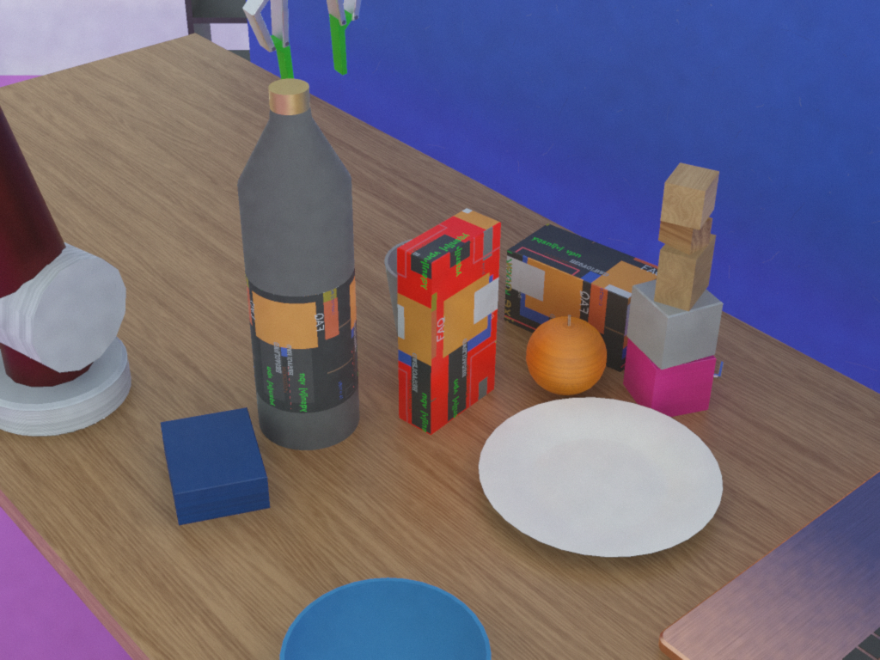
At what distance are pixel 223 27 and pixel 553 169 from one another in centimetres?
197.5

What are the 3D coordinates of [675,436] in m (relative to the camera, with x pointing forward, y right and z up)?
(1.079, 0.200, -0.091)

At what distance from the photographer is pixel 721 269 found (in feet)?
4.526

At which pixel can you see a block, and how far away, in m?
(683, 275), 1.045 m

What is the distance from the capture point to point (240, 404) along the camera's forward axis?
3.717 ft

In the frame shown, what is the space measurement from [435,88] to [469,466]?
0.717 m

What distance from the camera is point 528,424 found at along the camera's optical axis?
109.1cm

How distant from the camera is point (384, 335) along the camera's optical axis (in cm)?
122.4

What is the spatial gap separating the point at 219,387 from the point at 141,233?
0.993 feet

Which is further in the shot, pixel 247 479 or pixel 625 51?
pixel 625 51

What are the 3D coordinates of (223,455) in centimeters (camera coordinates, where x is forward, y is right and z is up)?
(102.3, -17.3, -10.0)

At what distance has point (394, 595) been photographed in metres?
0.905

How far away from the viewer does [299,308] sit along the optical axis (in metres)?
1.000

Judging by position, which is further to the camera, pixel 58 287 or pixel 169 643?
pixel 58 287

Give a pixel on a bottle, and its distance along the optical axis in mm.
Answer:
(300, 278), 984 mm

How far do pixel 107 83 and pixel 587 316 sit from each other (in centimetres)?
85.3

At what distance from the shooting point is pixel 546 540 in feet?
3.186

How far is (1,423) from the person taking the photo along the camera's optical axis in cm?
109.0

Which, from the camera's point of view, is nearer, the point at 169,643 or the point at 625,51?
the point at 169,643
